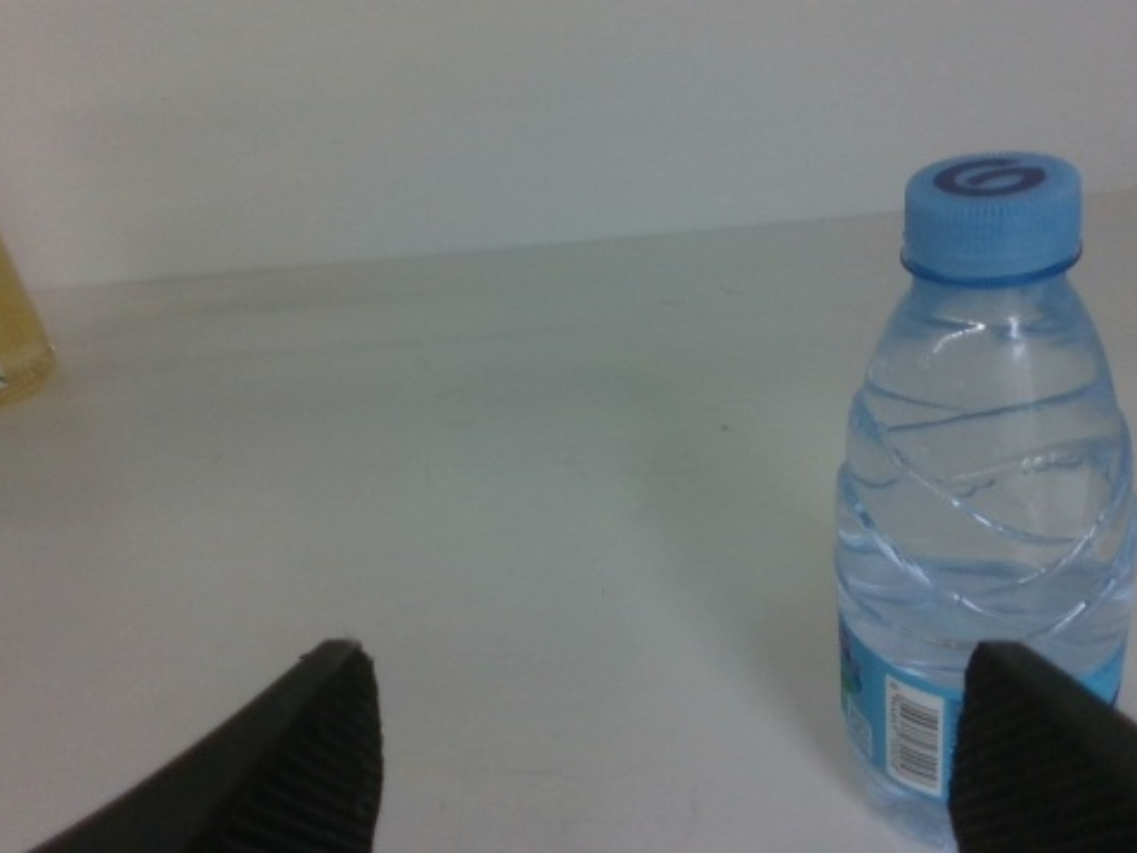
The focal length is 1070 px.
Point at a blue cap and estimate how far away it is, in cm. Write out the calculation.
Position in the image: (996, 202)
Edge pixels: (906, 219), (1078, 219)
Size in pixels = 1078 - 906 = 172 px
Physical size ≈ 2.9 cm
Distance = focal length · physical size / size in pixels = 1070 · 2.9 / 172 = 18.0 cm
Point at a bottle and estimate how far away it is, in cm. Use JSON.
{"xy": [984, 510], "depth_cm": 20.6}
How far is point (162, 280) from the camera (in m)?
0.669
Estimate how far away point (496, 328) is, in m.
0.551
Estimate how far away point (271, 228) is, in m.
0.653
